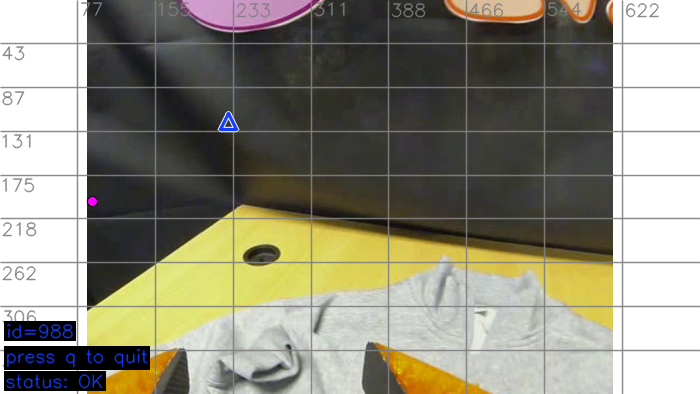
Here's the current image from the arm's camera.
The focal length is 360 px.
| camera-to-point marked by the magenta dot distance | 20.7 inches |
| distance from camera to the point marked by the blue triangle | 18.9 inches |
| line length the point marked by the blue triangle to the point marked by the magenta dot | 13.0 inches |
